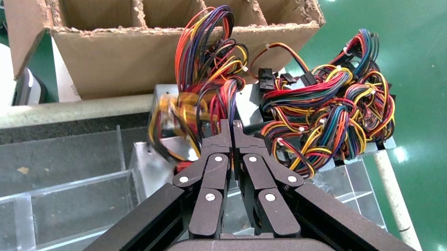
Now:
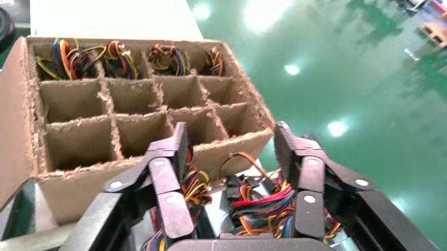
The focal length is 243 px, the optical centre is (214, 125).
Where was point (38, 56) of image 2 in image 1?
out of view
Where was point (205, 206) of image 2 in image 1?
[236, 94]
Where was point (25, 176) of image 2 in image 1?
[39, 26]
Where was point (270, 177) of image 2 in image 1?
[311, 73]
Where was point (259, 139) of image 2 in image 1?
[302, 31]
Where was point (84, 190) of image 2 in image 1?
[105, 57]
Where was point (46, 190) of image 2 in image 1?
[64, 49]
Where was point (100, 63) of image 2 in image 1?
out of view
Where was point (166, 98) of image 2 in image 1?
out of view
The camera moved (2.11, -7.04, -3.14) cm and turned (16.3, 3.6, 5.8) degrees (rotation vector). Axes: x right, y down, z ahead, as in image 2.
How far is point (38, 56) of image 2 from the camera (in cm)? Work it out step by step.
Match in image 1: out of view, so can't triangulate
Depth by eye: about 39.7 cm
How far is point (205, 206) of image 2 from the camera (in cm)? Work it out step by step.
Match in image 1: (236, 94)
Lens distortion: small
Corrected for the turn = (236, 94) rotated by (-16.3, -3.6, -5.8) degrees = (221, 162)
Parallax in y = 162 - 206 = -44 px
Pixels from centre = 162 - 125 = 37 px
Depth = (focal length * move down - pixels from centre * move ahead) / parallax = (243 * (-7.04) - 37 * (-3.14)) / (-44) = (-1710.72 - (-116.18)) / (-44) = -1594.54 / (-44) = 36.2 cm
